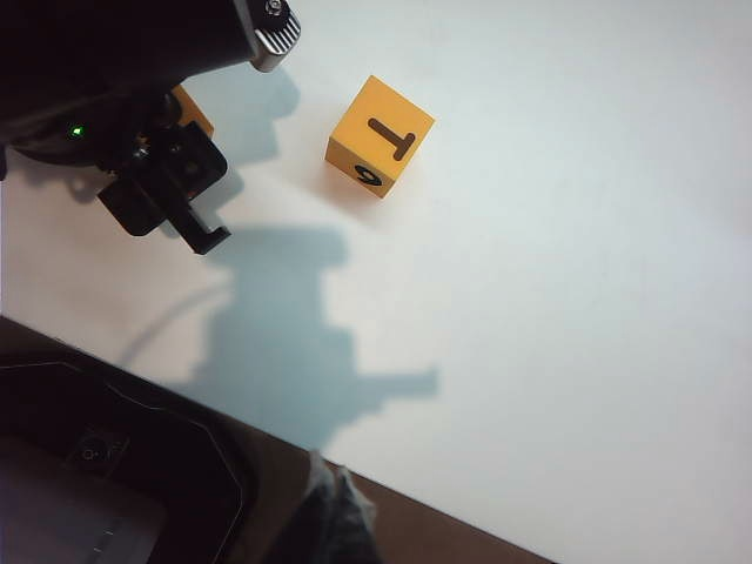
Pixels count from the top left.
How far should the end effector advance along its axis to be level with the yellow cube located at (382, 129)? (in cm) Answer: About 28.0cm, forward only.
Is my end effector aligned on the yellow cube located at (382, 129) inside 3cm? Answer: yes
